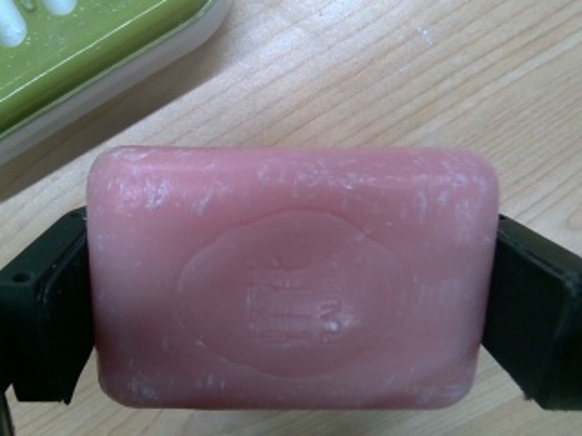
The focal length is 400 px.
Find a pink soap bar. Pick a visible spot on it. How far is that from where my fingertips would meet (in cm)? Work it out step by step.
Where the fingertips would meet: at (273, 225), depth: about 11.2 cm
Pink soap bar: at (293, 262), depth: about 6.7 cm
Forward = object depth - fingertip depth = 6.7 - 11.2 = -4.5 cm
Right of the fingertips: about -0.1 cm
Down from the fingertips: about 0.6 cm
Total distance = sqrt(forward^2 + right^2 + down^2) = sqrt((-4.5)^2 + (-0.1)^2 + 0.6^2) = 4.5 cm
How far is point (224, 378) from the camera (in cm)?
7.3
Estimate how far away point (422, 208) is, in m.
0.07
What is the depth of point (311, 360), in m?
0.07
